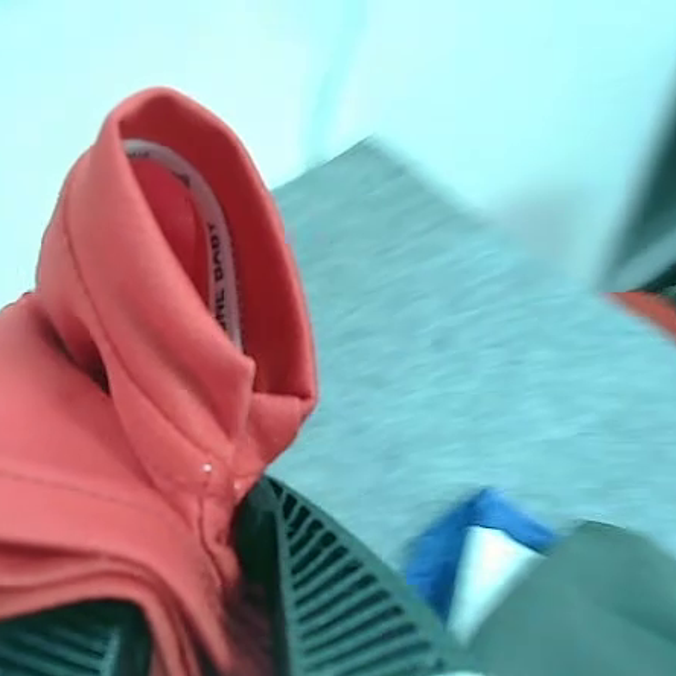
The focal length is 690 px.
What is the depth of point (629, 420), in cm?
41.6
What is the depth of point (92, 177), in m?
0.095
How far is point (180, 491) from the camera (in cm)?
10.1
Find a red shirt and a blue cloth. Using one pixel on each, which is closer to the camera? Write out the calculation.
Red shirt: pixel (89, 442), depth ≈ 9.8 cm
Blue cloth: pixel (491, 512), depth ≈ 37.0 cm
Compare the depths: 9.8 < 37.0
Answer: red shirt
